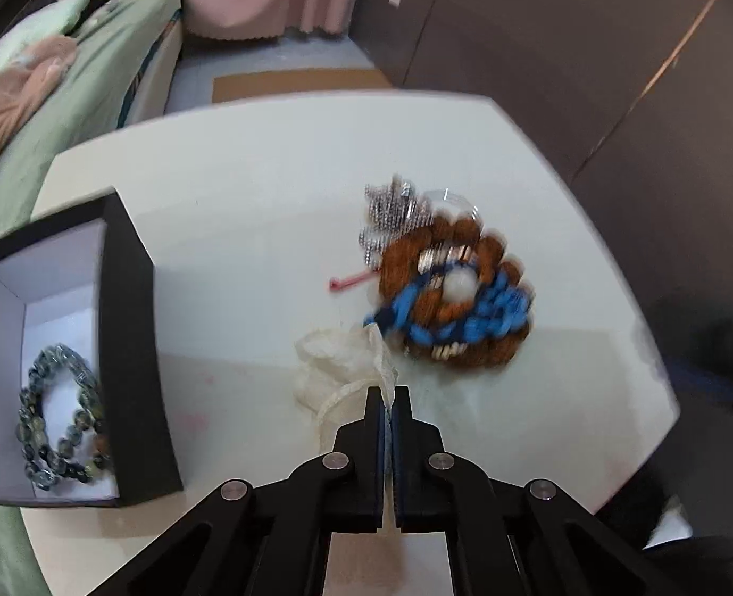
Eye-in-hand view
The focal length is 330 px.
Prompt: What distance is the white tabletop at x=255, y=218 from the camera at? Use a full sentence.
Response: From the lens, the white tabletop at x=255, y=218 is about 175 millimeters away.

Prompt: How far is the surface at x=288, y=126 from where the picture was taken? Use a full sentence.
Response: Relative to the camera, the surface at x=288, y=126 sits at a depth of 216 millimeters.

Prompt: I want to know how far the surface at x=288, y=126 is from the surface at x=155, y=415. Use a full sentence.
Response: From the surface at x=288, y=126 to the surface at x=155, y=415 it is 207 millimeters.

Prompt: Given 110 millimeters, is the translucent organza pouch at x=340, y=362 nearer the camera than that? Write 1 for yes and 0 for no.
Response: 0

Prompt: How far does the camera sit from the open black box at x=127, y=335? Use a full sentence.
Response: In camera coordinates, the open black box at x=127, y=335 has a depth of 99 millimeters.

Prompt: I need to know which is nearer the camera, the surface at x=155, y=415 or the surface at x=556, y=417. Use a full sentence.
Response: Of the surface at x=155, y=415 and the surface at x=556, y=417, the lower depth value goes to the surface at x=155, y=415.

Prompt: What's the straight distance from the white tabletop at x=255, y=218 over to the surface at x=591, y=308? Use a full sentence.
Response: Taking depth into account, the white tabletop at x=255, y=218 and the surface at x=591, y=308 are 228 millimeters apart.

Prompt: Does the surface at x=289, y=446 appear deeper in the image than the surface at x=591, y=308? Write 1 for yes and 0 for no.
Response: 0

